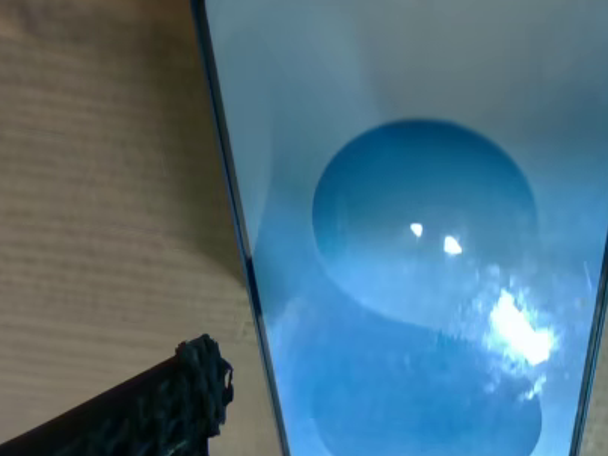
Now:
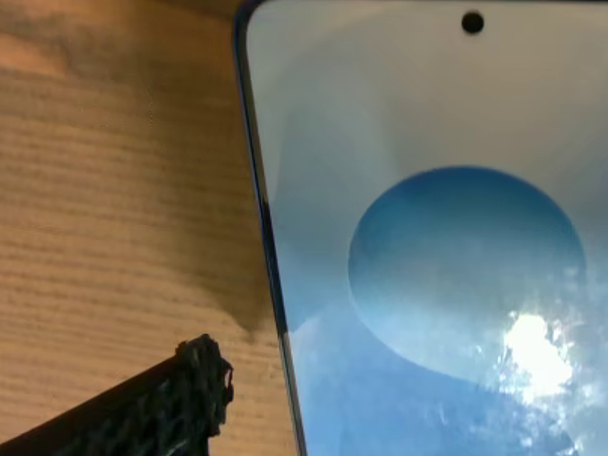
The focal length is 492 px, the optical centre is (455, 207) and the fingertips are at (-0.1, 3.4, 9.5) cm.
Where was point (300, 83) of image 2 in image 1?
[260, 40]
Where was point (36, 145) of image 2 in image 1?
out of view
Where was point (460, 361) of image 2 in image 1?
[424, 311]
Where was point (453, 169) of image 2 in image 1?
[409, 123]
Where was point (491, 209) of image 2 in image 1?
[446, 161]
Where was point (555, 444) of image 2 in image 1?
[516, 388]
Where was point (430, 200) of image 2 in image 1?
[389, 152]
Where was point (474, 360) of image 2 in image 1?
[436, 310]
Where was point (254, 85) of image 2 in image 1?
[214, 43]
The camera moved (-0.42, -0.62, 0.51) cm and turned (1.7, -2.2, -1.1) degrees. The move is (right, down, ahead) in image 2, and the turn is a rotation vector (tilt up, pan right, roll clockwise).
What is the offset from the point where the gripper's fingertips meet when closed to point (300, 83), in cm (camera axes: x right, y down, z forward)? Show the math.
Same point in image 1: (260, 40)
Lens distortion: small
Without the rotation = (260, 40) rotated by (-1.7, 2.2, 1.1) degrees = (286, 55)
Disparity in y = 55 − 83 = -28 px
Pixels from centre = 55 − 207 = -152 px
Depth = (focal length × move down − pixels from centre × move ahead) ÷ disparity = (492 × (-0.62) − (-152) × 0.51) ÷ (-28) = (-305.04 − (-77.52)) ÷ (-28) = -227.52 ÷ (-28) = 8.1 cm
Right of the camera = (x − centre x) × depth ÷ focal length = (300 − 455) × 8.1 ÷ 492 = -2.6 cm
Down from the camera = (y − centre y) × depth ÷ focal length = (83 − 207) × 8.1 ÷ 492 = -2.0 cm
From the fingertips = (right, down, depth) − fingertips = (-2.6, -2.0, 8.1) − (-0.1, 3.4, 9.5) = (-2.5, -5.4, -1.4) cm
Would closing now pinch that exact spot? no
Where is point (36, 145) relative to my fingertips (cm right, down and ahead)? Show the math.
Same point in image 1: out of view, so can't triangulate
Depth ≈ 9.4 cm
Right of the camera = (x − centre x) × depth ÷ focal length = (36 − 455) × 9.4 ÷ 492 = -8.0 cm
Down from the camera = (y − centre y) × depth ÷ focal length = (145 − 207) × 9.4 ÷ 492 = -1.2 cm
From the fingertips = (right, down, depth) − fingertips = (-8.0, -1.2, 9.4) − (-0.1, 3.4, 9.5) = (-7.9, -4.6, -0.1) cm
Would closing now pinch that exact spot? no
